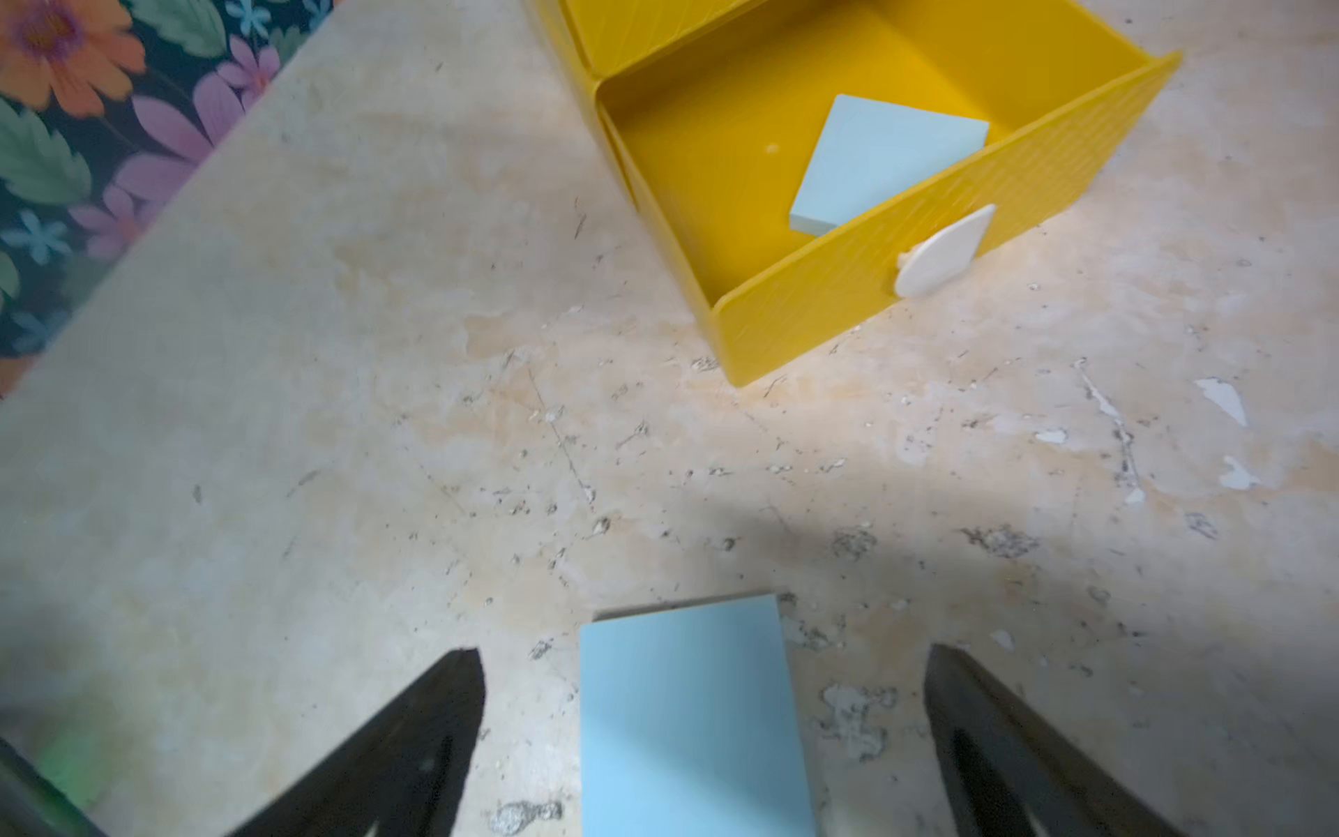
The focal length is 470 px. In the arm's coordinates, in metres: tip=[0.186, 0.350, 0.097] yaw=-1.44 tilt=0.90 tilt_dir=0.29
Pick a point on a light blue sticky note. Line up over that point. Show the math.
Light blue sticky note: at (690, 730)
Spot straight below the gripper: (734, 658)
Offset right in the image ~ -0.016 m
Offset up in the image ~ -0.021 m
Image right, in the arm's axes = (cos(yaw), sin(yaw)) = (cos(-1.44), sin(-1.44)) = (0.130, -0.991)
Image up, in the arm's axes = (-sin(yaw), cos(yaw)) = (0.991, 0.130)
Move = offset right * image right + offset up * image up = -0.016 * (0.130, -0.991) + (-0.021) * (0.991, 0.130) = (-0.023, 0.013) m
New position = tip + move = (0.186, 0.350) + (-0.023, 0.013) = (0.163, 0.363) m
Length of the move = sqrt((-0.023)**2 + 0.013**2) = 0.026 m
Lined up to begin with (within 0.02 m)? 0.026 >= 0.02, so no
